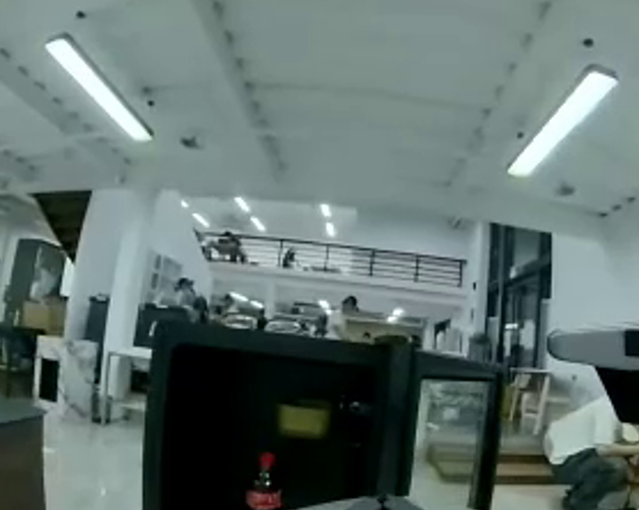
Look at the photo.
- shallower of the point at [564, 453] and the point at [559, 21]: point at [559, 21]
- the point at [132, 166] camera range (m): 3.98
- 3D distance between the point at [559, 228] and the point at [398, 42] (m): 2.78
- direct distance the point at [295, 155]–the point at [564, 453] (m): 3.47
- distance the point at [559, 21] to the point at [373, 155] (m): 2.01
